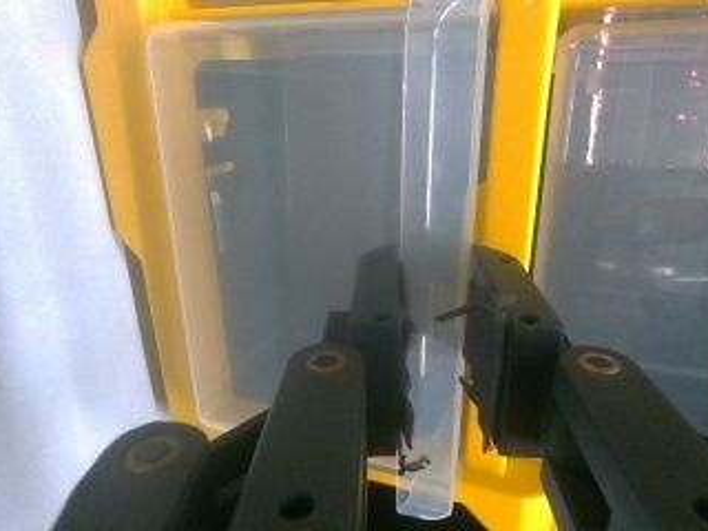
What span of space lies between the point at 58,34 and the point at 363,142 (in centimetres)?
8.8

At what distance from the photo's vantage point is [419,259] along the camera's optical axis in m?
0.09

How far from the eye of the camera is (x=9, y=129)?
122 millimetres

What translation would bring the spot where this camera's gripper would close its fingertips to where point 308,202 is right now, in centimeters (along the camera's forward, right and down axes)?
(1.1, -2.8, -2.2)

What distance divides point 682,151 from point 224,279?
0.466 feet

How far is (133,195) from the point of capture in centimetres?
14.1

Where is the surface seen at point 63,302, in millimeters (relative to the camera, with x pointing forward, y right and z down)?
(141, -82, 10)

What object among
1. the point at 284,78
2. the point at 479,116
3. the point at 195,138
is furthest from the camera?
the point at 195,138

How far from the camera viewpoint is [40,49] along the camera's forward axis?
0.13 m

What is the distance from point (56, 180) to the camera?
0.440 feet

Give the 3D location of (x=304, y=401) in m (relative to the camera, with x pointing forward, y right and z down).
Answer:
(0.064, -0.006, 0.018)

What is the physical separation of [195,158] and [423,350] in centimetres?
8.9

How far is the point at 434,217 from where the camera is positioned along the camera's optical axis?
8.8 cm

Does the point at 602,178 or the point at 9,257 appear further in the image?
the point at 602,178

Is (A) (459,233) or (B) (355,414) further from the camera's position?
(A) (459,233)

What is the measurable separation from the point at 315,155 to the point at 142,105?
0.165ft

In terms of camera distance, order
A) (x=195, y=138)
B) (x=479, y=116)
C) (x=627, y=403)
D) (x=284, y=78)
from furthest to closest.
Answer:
1. (x=195, y=138)
2. (x=284, y=78)
3. (x=479, y=116)
4. (x=627, y=403)

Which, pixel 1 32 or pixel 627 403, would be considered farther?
pixel 1 32

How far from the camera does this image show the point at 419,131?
3.30 inches

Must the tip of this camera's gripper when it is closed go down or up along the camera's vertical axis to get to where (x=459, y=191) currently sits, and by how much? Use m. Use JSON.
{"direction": "up", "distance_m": 0.020}

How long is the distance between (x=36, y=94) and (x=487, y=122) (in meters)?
0.11

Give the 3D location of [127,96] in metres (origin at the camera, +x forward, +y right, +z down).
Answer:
(0.131, -0.060, -0.045)

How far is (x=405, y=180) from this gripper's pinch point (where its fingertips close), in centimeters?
3.4

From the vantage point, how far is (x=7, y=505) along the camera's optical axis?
0.14 m

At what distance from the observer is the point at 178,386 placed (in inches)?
6.31

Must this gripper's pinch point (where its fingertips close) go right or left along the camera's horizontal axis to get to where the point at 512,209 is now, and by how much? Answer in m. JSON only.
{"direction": "right", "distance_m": 0.018}

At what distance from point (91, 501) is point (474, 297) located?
63mm
